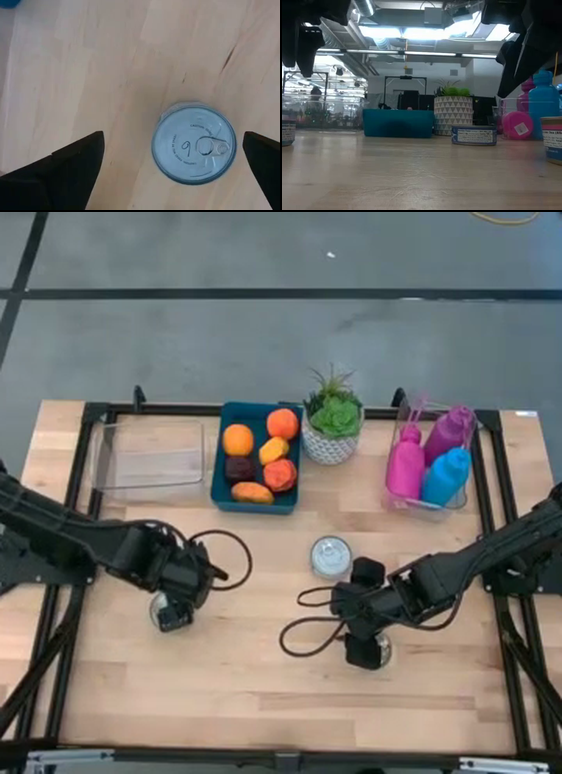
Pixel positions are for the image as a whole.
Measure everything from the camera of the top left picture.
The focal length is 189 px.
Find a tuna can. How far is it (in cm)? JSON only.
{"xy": [194, 143], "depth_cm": 18.5}
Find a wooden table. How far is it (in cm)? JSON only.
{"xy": [82, 70], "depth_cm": 21.5}
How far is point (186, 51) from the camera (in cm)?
19.9
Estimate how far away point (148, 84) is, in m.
0.212
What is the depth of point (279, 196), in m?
0.079
